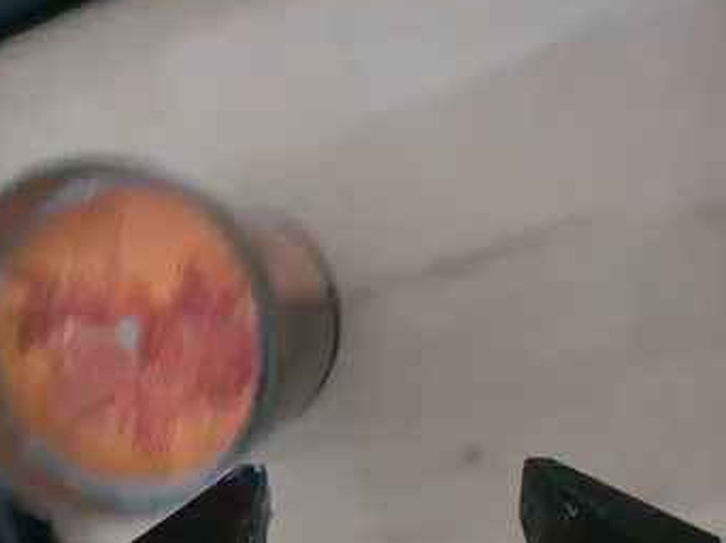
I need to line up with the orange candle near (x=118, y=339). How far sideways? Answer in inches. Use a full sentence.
The left/right displacement of the orange candle near (x=118, y=339) relative to the tool tip is 2.0 inches to the left.
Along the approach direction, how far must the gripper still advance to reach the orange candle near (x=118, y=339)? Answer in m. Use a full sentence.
In the pointing direction, the distance still to close between the jaws and the orange candle near (x=118, y=339) is 0.033 metres.
